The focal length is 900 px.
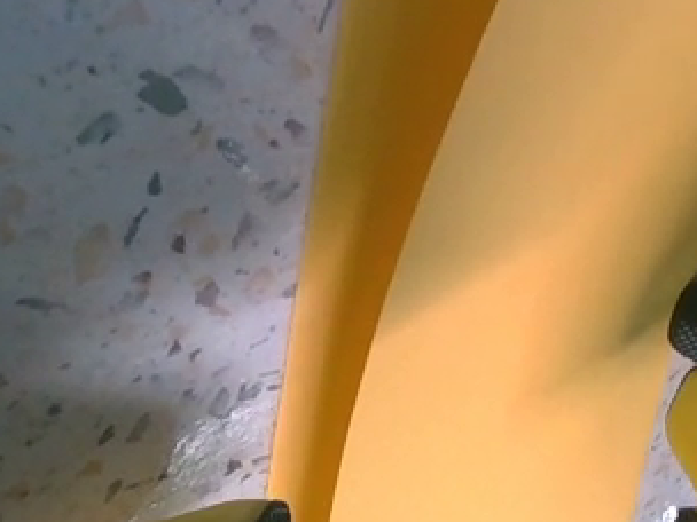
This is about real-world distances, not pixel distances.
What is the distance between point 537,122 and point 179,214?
0.156 ft

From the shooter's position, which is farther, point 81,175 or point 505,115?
point 505,115

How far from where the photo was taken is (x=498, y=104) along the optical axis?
102 mm

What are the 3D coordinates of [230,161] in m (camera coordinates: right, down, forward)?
(-0.011, -0.009, 0.084)

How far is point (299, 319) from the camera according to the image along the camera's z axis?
99 mm

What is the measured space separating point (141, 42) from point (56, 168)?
0.012m

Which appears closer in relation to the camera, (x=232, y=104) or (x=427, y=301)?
(x=232, y=104)

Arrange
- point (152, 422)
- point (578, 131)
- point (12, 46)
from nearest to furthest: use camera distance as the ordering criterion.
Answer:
point (12, 46) → point (152, 422) → point (578, 131)

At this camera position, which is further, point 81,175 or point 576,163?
point 576,163

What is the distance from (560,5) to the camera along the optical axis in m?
0.101

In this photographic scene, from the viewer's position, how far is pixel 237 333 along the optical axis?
95mm

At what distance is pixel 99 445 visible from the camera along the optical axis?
90 millimetres

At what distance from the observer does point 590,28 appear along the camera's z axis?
0.107m

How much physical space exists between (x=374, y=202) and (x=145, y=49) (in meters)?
0.032

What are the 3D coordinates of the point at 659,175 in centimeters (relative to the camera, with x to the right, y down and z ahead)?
(4.9, -1.4, 13.5)

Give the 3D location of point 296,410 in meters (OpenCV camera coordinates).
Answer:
(-0.006, 0.017, 0.106)

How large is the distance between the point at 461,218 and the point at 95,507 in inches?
1.98

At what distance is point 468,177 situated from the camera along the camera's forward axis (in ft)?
0.342

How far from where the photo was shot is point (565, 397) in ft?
0.487

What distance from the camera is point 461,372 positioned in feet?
0.401

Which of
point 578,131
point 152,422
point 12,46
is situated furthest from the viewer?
point 578,131

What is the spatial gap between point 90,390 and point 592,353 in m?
0.090
